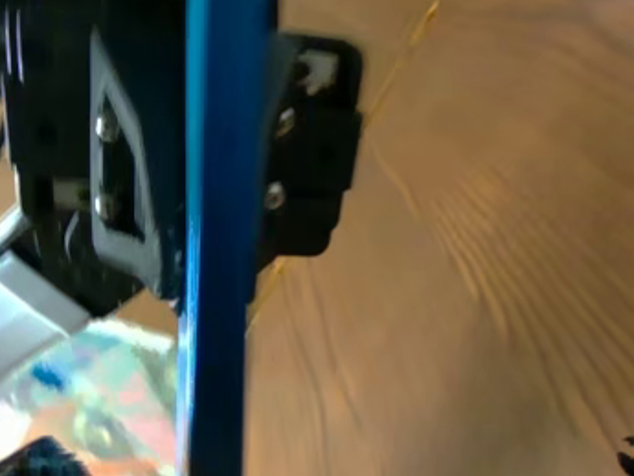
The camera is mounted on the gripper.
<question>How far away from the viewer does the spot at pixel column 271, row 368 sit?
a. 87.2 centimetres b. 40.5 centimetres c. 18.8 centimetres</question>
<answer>a</answer>
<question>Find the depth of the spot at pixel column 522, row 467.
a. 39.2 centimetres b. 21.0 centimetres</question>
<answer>a</answer>
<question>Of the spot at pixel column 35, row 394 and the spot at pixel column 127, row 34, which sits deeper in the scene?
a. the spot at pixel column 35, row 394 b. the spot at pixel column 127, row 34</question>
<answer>a</answer>
